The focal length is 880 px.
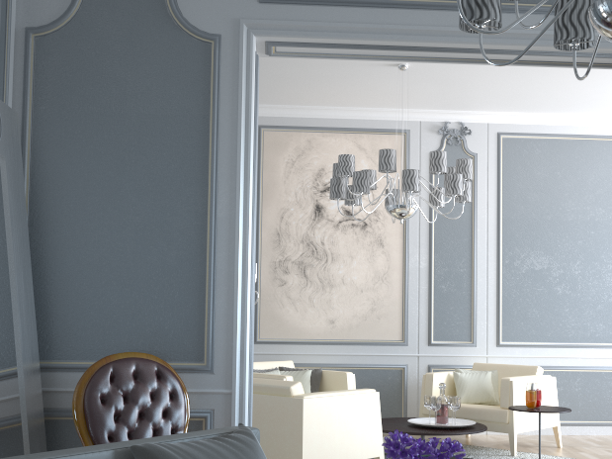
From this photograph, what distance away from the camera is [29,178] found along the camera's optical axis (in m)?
3.72

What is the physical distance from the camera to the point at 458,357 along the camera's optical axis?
7348 millimetres

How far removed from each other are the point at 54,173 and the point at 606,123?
5.36 m

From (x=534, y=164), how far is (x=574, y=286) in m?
1.10

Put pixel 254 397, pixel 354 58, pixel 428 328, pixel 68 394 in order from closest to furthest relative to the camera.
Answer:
pixel 68 394, pixel 354 58, pixel 254 397, pixel 428 328

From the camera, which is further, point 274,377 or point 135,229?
point 274,377

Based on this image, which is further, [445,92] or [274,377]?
[445,92]

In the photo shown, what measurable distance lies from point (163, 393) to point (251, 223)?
810 mm

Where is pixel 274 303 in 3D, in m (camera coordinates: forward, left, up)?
(7.34, 0.26, -0.62)

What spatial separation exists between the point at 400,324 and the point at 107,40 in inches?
167

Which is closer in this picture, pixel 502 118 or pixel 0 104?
pixel 0 104

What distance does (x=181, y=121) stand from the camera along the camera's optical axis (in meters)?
3.77

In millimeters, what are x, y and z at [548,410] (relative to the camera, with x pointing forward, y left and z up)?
(5693, -1597, -1190)

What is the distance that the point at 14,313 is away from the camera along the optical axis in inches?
132

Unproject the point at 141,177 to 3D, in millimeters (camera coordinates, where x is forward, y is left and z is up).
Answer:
(3742, 693, 218)

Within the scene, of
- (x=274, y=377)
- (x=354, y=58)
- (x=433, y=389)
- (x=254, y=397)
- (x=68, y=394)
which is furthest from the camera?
(x=433, y=389)

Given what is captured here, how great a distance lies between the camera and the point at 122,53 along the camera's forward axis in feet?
12.4

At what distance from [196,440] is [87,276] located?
5.39ft

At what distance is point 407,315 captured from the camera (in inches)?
290

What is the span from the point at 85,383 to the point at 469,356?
15.2ft

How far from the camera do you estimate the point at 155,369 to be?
3496mm

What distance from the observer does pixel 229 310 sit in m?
3.70

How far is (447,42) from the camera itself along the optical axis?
3.86 metres
